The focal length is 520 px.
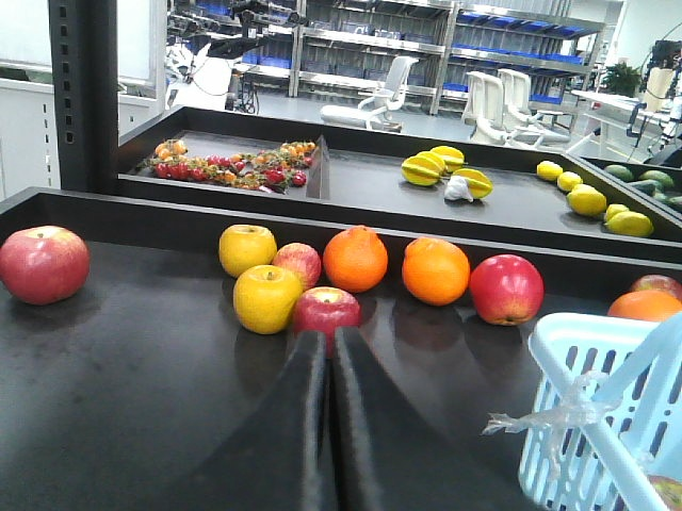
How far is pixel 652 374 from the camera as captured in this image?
0.950ft

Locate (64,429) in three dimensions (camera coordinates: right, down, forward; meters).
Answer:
(-0.221, 0.164, 0.447)

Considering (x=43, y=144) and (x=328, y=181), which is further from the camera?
(x=43, y=144)

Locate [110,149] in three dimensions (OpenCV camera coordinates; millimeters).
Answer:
(-335, -132, 815)

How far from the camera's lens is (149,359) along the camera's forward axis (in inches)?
21.61

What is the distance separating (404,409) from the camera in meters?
0.085

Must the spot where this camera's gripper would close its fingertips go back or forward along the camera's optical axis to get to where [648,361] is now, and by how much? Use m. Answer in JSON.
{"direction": "forward", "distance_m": 0.175}

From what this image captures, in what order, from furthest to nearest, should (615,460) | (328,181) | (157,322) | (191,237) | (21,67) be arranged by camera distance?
1. (21,67)
2. (328,181)
3. (191,237)
4. (157,322)
5. (615,460)

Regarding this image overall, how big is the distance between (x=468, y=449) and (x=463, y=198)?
809 millimetres

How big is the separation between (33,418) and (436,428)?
0.362 m

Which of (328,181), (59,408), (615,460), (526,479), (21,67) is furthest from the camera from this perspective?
(21,67)

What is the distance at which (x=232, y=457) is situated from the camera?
2.78 inches

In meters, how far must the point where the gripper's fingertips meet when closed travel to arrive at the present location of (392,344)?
0.533

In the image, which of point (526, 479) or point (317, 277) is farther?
point (317, 277)

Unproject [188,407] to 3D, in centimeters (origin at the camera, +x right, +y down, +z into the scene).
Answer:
(-12.9, 16.0, 49.1)

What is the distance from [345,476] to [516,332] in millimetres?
669

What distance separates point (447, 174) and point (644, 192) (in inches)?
19.02

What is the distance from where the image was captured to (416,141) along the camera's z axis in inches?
60.74

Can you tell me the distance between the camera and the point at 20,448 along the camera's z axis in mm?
422

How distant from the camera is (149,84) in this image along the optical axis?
1383 mm

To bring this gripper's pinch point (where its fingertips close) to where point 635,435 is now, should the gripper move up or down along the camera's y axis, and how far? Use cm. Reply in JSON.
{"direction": "down", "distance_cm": 8.2}

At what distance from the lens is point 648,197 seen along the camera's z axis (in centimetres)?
120.5

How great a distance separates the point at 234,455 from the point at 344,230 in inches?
28.24

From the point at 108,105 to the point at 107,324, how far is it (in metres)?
0.351

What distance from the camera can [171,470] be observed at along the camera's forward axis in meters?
0.422

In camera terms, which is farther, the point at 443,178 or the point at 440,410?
the point at 443,178

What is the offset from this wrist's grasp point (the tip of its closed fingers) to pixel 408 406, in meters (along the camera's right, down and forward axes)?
(0.013, -0.003, -0.037)
